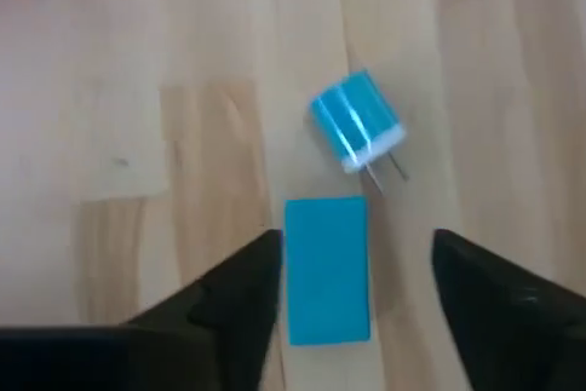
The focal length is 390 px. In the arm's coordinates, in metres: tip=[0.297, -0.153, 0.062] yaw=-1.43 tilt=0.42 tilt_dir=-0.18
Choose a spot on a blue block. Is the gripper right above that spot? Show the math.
Blue block: at (326, 223)
Where the gripper would land: (333, 229)
Offset right in the picture: about -0.003 m
Offset up in the picture: about 0.002 m
Picture right, in the arm's axes = (cos(yaw), sin(yaw)) = (cos(-1.43), sin(-1.43)) = (0.140, -0.990)
Picture up, in the arm's axes = (-sin(yaw), cos(yaw)) = (0.990, 0.140)
Move = offset right * picture right + offset up * picture up = -0.003 * (0.140, -0.990) + 0.002 * (0.990, 0.140) = (0.002, 0.003) m
Goal = tip + move = (0.297, -0.153) + (0.002, 0.003) = (0.299, -0.150) m
Length of the move = sqrt(0.002^2 + 0.003^2) = 0.004 m
Lined up (within 0.02 m)? 0.004 < 0.02, so yes
